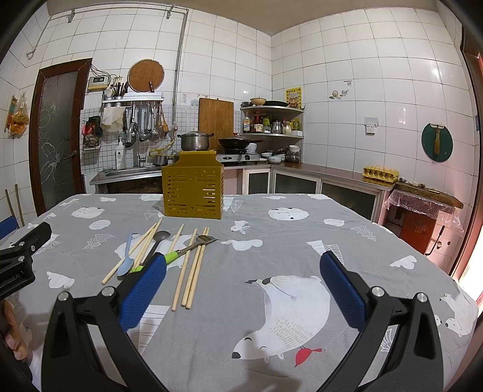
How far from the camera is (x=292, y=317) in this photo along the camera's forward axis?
178 mm

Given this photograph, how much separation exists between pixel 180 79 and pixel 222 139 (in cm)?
81.1

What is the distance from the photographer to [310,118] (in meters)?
1.93

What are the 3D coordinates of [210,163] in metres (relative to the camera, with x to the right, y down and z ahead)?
(-0.087, -0.096, 0.505)

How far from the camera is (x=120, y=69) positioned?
1152 mm

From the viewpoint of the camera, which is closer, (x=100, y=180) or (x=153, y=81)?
(x=100, y=180)

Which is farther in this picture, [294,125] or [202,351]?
[294,125]

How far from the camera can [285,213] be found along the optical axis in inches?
19.62

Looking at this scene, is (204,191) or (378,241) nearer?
(378,241)

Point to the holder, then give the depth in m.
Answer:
(193, 193), 0.449 m

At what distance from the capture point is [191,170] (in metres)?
0.43

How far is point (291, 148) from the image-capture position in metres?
2.04

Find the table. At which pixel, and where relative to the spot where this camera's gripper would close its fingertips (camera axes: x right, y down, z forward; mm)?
(272, 241), offset (58, 49, 228)

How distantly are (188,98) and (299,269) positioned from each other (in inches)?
75.47

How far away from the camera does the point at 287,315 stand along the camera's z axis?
0.593ft

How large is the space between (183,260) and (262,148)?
2.21 metres

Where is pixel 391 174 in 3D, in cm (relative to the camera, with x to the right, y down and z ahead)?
(115.3, -18.3, 108.5)

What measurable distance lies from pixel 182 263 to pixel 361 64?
2191 mm

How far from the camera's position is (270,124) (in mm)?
2108
